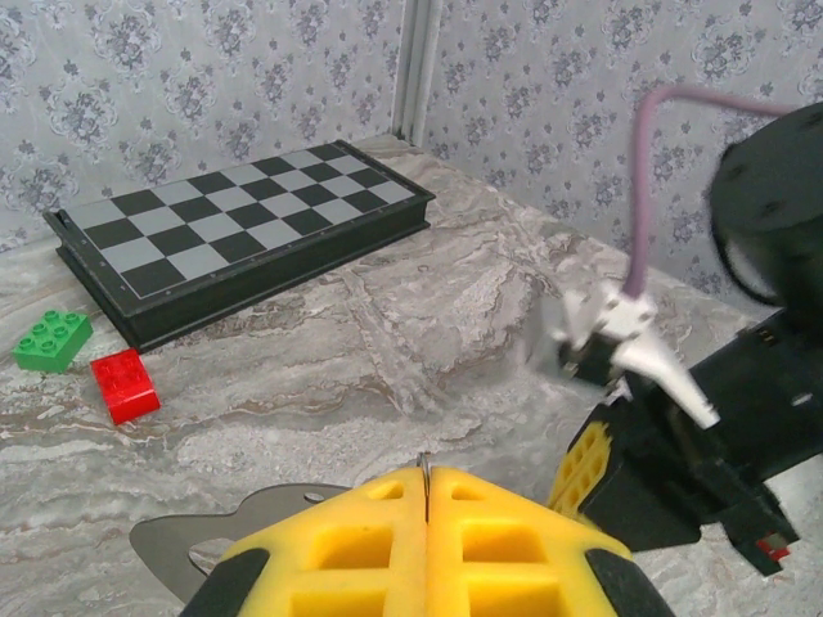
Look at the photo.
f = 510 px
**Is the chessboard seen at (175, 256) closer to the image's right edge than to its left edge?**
No.

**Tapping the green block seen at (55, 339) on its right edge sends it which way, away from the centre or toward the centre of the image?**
Away from the centre.

